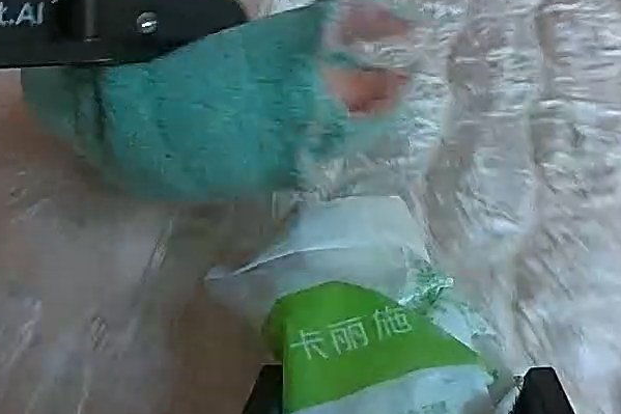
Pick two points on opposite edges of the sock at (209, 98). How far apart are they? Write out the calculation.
Physical span ~ 3.6 cm
Edges: (196, 43), (232, 197)
Apparent span = sqrt((232 - 196)**2 + (197 - 43)**2) = 158 px
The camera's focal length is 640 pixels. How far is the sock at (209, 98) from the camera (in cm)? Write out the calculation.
Depth = focal length * physical span / apparent span = 640 * 3.6 / 158 = 14.6 cm
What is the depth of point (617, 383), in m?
0.135
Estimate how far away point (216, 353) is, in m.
0.154
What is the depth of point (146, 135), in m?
0.138
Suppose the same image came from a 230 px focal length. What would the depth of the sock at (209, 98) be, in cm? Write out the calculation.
Depth = focal length * physical span / apparent span = 230 * 3.6 / 158 = 5.2 cm
